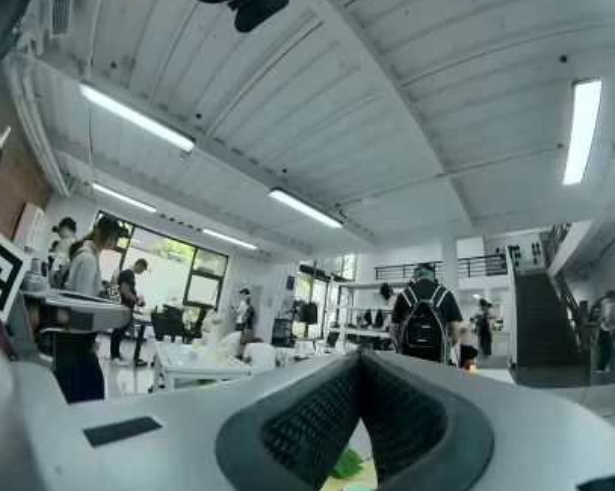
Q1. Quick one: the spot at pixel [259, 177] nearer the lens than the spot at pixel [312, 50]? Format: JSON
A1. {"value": false}

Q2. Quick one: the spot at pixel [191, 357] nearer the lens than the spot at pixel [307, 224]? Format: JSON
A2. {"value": true}

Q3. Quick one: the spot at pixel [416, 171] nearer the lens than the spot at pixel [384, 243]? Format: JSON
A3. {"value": true}

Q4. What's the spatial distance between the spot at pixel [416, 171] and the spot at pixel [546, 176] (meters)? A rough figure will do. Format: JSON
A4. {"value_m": 1.6}

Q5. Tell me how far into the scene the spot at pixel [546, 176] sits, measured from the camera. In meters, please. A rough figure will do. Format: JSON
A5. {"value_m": 1.6}

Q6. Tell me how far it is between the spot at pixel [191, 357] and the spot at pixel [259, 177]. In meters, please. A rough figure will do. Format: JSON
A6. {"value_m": 2.0}

